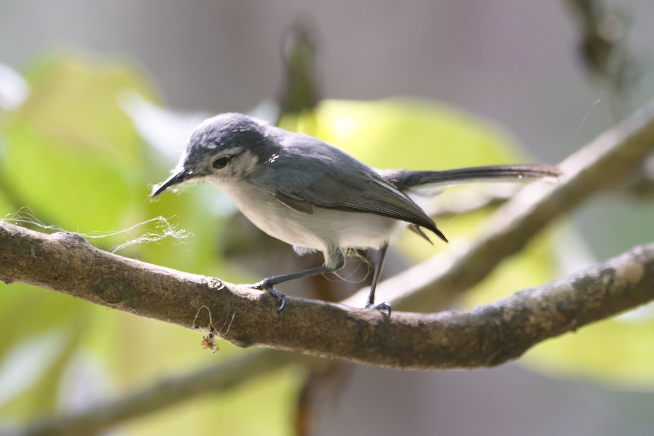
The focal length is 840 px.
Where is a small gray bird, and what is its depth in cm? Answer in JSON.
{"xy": [318, 192], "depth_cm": 21.8}
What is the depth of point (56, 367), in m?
0.31
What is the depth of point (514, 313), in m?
0.23
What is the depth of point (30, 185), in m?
0.31
